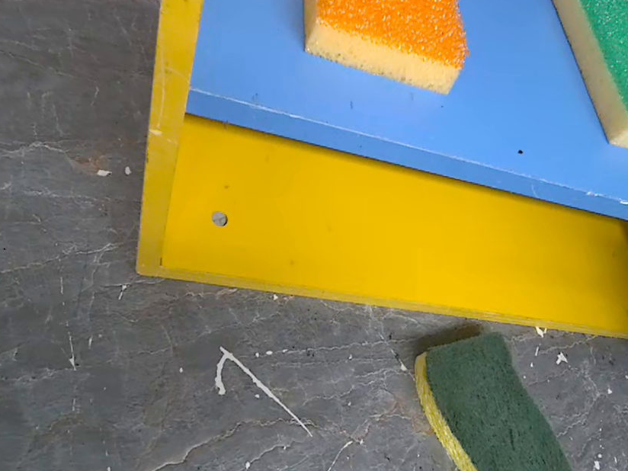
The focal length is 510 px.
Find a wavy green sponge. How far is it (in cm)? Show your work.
Pixel: (498, 440)
Edges: (445, 450), (539, 409)
Apparent span = √((539 - 445)² + (450 - 409)²) = 103 px
Real span ≈ 6.8 cm
Distance = focal length · real span / apparent span = 510 · 6.8 / 103 = 33.7 cm
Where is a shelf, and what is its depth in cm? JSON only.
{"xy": [364, 219], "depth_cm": 36.1}
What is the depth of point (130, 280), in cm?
29.3
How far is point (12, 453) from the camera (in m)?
0.24
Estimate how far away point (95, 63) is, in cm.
34.7
